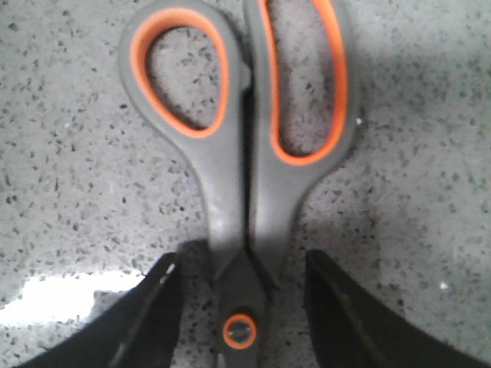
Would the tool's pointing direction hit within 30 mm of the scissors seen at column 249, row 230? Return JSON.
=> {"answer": true}
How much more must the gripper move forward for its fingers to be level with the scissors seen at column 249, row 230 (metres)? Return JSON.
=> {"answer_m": 0.007}
